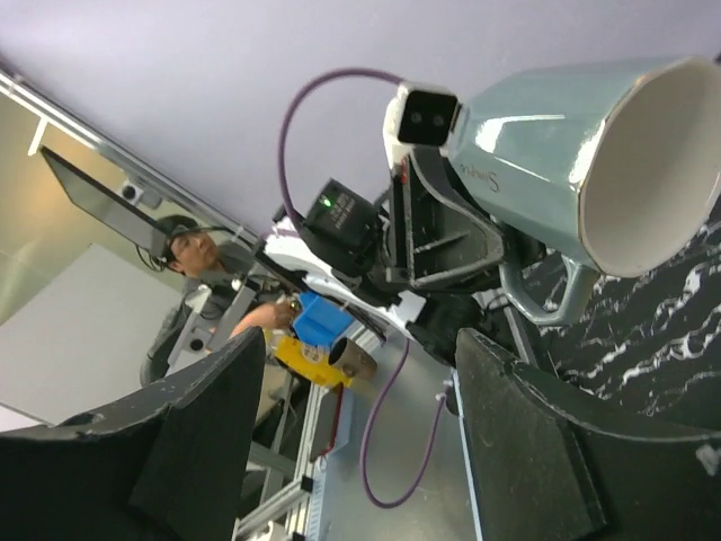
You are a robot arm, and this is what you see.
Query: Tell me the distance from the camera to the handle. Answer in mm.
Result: 187
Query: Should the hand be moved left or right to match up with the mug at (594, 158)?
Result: right
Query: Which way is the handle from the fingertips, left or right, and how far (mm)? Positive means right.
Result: 94
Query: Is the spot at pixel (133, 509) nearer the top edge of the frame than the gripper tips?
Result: no
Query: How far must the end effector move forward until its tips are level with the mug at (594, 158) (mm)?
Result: 45
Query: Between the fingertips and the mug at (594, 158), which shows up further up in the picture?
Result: the mug at (594, 158)
